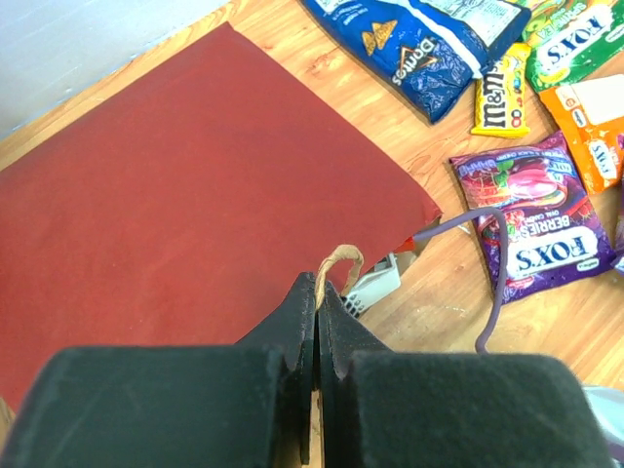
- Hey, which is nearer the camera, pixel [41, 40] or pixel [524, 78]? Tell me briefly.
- Pixel [41, 40] sits closer.
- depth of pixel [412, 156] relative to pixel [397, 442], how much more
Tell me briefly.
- Approximately 40.8 centimeters.
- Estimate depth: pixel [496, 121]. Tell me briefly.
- Its depth is about 43.3 centimeters.
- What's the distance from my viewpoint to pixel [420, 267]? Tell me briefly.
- Close to 40.3 centimeters.
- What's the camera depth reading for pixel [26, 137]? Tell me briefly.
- It's about 43.3 centimeters away.
